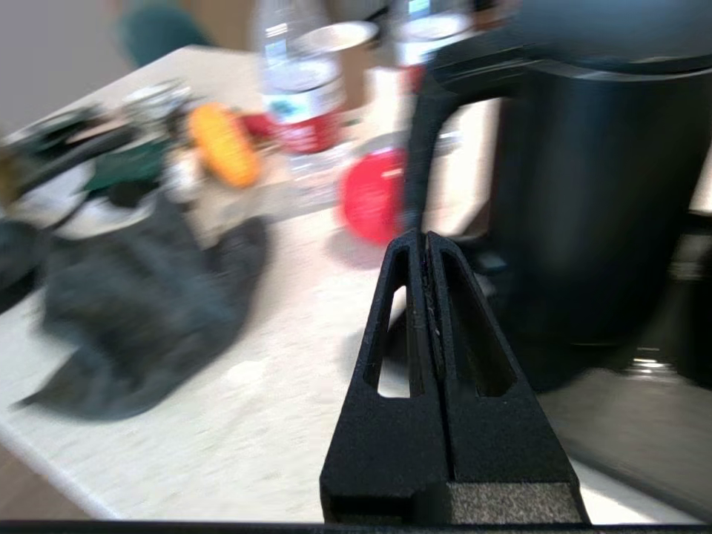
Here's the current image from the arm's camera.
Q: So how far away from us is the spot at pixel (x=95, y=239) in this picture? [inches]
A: About 19.1 inches
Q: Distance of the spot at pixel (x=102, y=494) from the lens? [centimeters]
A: About 29.8 centimeters
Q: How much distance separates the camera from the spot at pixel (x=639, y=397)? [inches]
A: About 11.2 inches
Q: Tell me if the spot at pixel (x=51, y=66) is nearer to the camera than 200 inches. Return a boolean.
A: True
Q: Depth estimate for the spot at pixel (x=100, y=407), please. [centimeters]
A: About 33.2 centimeters
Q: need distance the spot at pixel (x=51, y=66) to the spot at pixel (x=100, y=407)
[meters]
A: About 1.794 meters
